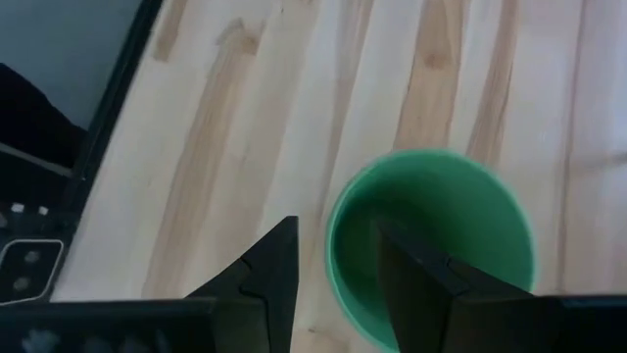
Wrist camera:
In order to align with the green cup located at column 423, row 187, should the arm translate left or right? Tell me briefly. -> Right for the green cup located at column 423, row 187.
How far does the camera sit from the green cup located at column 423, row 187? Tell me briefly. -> Maybe 0.175 m.
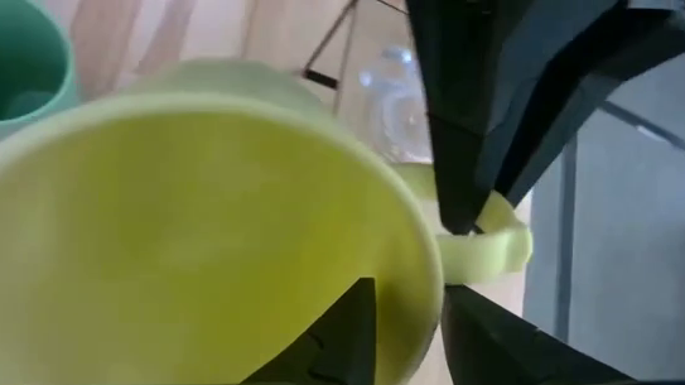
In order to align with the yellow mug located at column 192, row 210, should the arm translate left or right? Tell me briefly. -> Left for the yellow mug located at column 192, row 210.
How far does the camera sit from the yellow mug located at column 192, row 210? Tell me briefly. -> Maybe 0.124 m.
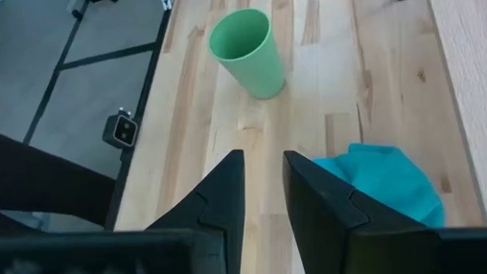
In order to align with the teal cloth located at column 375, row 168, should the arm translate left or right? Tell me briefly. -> Right for the teal cloth located at column 375, row 168.
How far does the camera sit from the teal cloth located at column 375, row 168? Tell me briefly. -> Maybe 0.322 m.
